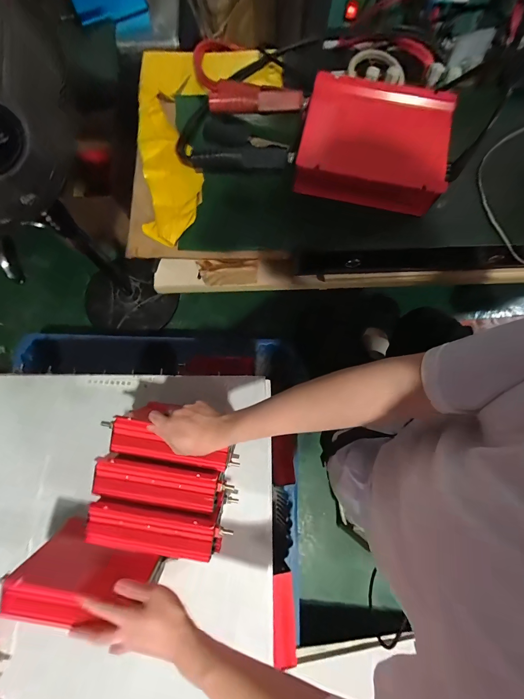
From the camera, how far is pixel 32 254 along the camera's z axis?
1247 millimetres

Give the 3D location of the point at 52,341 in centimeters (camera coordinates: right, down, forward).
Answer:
(-75.8, -2.8, 104.0)

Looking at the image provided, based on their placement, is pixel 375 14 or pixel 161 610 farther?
pixel 375 14

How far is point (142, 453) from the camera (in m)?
0.495

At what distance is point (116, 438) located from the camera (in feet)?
1.634

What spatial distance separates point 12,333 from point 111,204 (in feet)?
2.314

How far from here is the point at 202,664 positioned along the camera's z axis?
35.8cm

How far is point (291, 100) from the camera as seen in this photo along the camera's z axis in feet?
1.373

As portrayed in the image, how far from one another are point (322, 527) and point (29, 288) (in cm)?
155.5

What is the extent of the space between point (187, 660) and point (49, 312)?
1412 mm

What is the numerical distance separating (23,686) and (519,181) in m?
1.231

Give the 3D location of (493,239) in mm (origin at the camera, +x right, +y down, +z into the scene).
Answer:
(347, -165, 429)

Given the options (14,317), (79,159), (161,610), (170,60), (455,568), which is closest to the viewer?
(455,568)

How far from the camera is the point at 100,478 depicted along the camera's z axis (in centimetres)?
48.0

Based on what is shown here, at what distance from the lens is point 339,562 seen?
3.149 feet

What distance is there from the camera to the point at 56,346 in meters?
1.042

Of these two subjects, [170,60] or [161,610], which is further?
[170,60]

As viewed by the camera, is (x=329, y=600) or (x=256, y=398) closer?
(x=256, y=398)

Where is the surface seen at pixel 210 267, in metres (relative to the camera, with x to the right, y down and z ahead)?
(-0.082, -0.131, 0.457)

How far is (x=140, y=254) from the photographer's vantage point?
16.62 inches

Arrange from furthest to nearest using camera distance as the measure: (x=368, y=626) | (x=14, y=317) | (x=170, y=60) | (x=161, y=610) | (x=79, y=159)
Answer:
(x=14, y=317) → (x=79, y=159) → (x=368, y=626) → (x=170, y=60) → (x=161, y=610)

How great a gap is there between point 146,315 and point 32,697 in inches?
40.80

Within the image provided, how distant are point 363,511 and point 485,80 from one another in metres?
0.721
